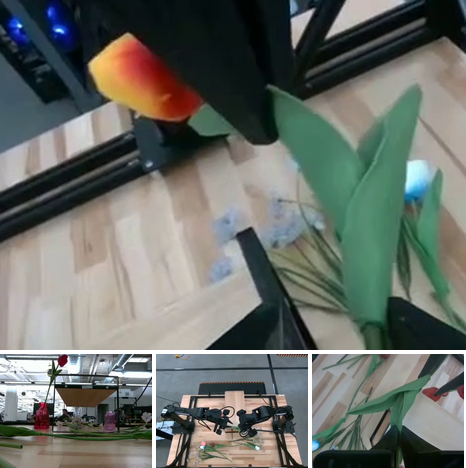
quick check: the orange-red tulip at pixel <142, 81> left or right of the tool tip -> Left.
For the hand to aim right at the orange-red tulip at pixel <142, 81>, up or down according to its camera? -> Up.
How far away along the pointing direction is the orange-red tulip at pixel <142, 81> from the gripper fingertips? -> Approx. 5.8 cm.
